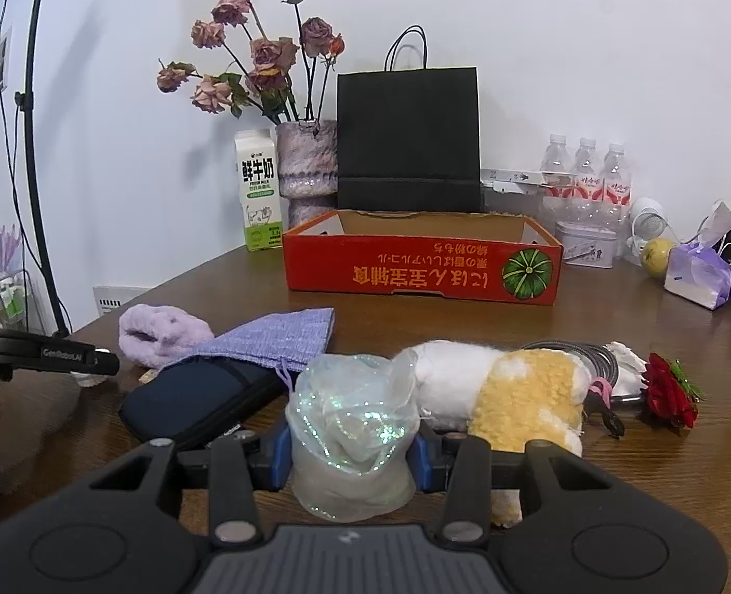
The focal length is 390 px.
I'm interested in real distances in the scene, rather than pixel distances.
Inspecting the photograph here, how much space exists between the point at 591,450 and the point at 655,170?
0.703 metres

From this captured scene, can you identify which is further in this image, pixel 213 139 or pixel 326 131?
pixel 213 139

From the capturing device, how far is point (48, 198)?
1060 millimetres

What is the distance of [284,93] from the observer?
2.015ft

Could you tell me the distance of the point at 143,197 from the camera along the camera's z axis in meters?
0.941

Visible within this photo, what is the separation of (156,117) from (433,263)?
2.904 feet

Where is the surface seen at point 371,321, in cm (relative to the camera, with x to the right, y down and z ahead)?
(0.6, 2.4, 38.0)

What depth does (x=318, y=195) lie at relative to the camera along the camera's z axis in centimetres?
69.8

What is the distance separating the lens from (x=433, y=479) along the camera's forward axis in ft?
0.294

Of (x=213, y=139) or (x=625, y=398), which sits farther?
(x=213, y=139)

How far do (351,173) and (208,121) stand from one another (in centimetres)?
44.0

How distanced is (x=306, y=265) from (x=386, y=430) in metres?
0.364

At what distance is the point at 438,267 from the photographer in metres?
0.422

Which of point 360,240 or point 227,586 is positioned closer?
point 227,586

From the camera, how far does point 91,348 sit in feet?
0.675

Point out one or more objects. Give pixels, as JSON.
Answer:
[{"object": "shiny see-through bag", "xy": [352, 433]}]

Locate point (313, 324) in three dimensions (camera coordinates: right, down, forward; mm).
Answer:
(-40, 21, 293)

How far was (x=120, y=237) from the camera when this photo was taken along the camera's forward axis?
39.89 inches
